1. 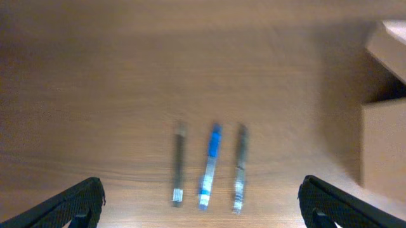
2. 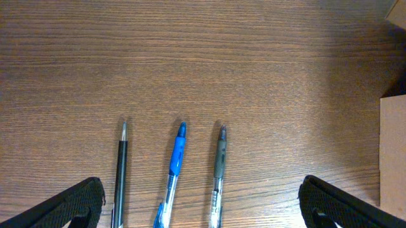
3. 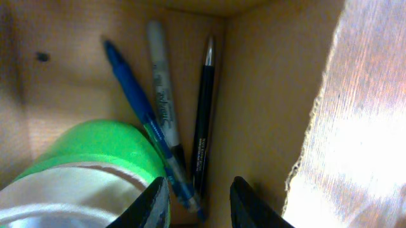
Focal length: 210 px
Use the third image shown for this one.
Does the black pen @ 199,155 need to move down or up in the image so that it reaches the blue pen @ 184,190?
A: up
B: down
B
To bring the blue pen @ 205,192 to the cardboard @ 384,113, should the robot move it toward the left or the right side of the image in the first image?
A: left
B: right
B
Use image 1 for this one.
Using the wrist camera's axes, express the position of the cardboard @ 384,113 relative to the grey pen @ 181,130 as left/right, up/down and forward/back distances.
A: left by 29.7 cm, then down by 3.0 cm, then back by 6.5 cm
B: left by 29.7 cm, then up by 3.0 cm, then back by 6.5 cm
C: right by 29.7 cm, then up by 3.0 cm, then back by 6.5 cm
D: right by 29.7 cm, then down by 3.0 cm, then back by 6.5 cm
C
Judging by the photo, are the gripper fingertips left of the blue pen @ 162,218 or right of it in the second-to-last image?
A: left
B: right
B
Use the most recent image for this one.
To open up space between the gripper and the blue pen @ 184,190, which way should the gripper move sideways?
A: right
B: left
A
